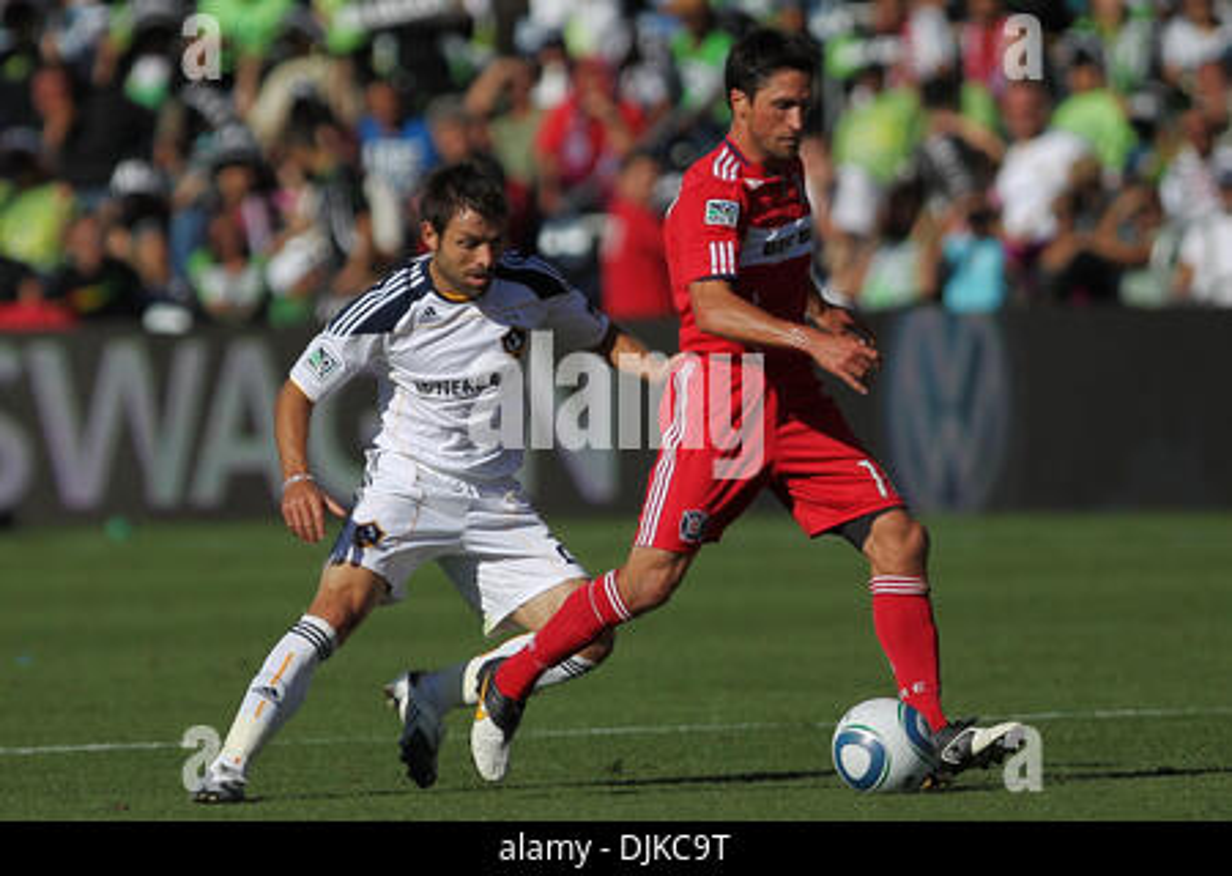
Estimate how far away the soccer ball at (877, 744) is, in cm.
869.5
